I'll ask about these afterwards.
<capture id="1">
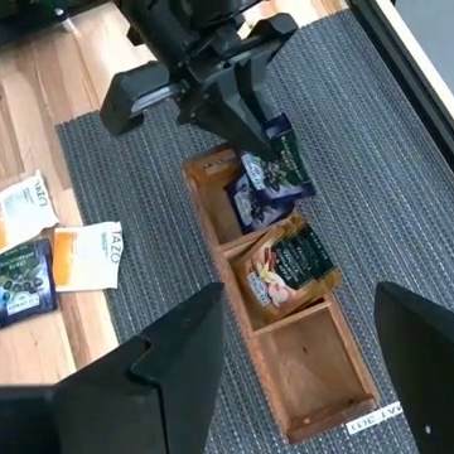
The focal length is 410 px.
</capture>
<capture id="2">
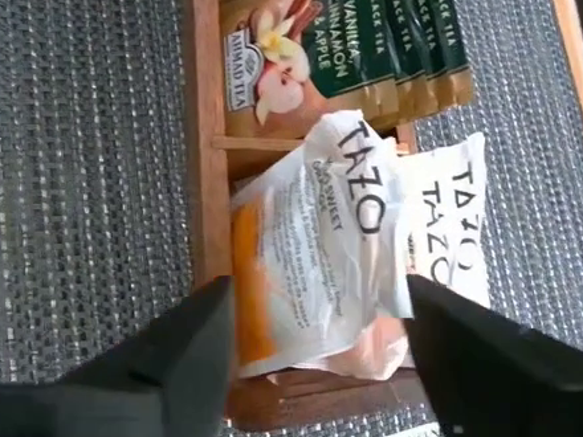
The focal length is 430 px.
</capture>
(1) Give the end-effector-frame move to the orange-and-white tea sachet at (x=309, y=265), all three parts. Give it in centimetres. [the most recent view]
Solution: 0.3 centimeters to the left, then 0.2 centimeters up, then 1.1 centimeters forward
